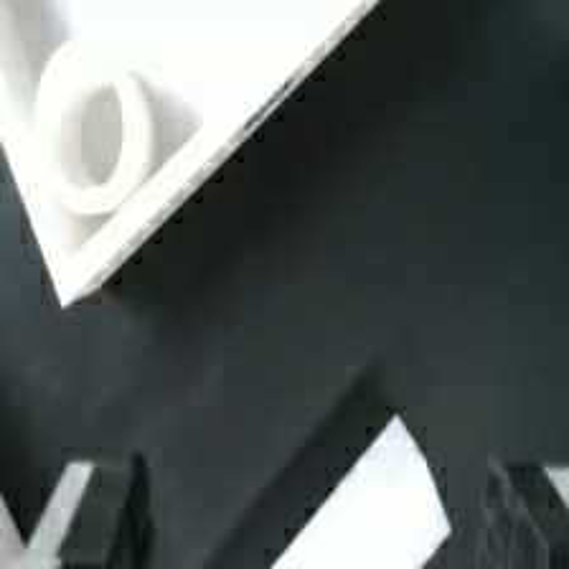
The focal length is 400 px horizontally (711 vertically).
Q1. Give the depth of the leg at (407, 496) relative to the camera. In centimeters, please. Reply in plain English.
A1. The leg at (407, 496) has a depth from the camera of 16.3 cm.

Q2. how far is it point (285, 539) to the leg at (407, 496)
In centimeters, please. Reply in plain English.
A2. A straight line from point (285, 539) to the leg at (407, 496) would be 5.5 cm long.

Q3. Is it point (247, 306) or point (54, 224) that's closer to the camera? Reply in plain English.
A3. Of point (247, 306) and point (54, 224), the shallower in depth is point (54, 224).

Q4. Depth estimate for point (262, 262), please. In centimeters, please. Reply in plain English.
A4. Looking through the camera, point (262, 262) is about 17.2 cm away.

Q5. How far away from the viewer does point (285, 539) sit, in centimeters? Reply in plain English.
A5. From the lens, point (285, 539) is about 18.1 cm away.

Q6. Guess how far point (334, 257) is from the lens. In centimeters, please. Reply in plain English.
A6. The camera is separated from point (334, 257) by 17.5 cm.

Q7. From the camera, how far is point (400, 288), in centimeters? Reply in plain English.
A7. From the viewpoint of this photo, point (400, 288) is 17.8 cm away.

